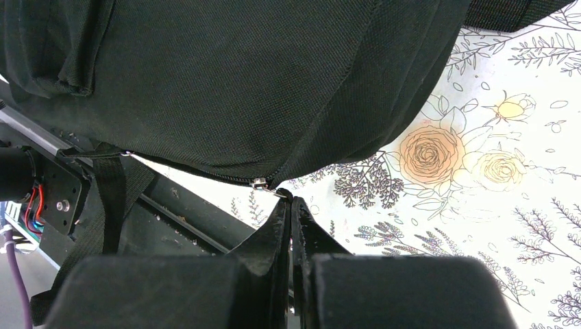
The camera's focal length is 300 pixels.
Input: So how far away from us is the spot at pixel (464, 310) in this picture, in m?
Output: Roughly 0.030 m
Input: The spot at pixel (90, 53) closer than the spot at pixel (163, 169)? Return a boolean.
Output: True
Input: I'm trying to figure out if the spot at pixel (115, 253) or the spot at pixel (414, 62) is closer to the camera. Which?
Output: The spot at pixel (414, 62)
Input: What's the camera depth reading for the spot at pixel (546, 19), in m?
Output: Roughly 0.175 m
Input: For this image, determine the depth of the spot at pixel (551, 83). Measure in m.
Output: Roughly 0.174 m
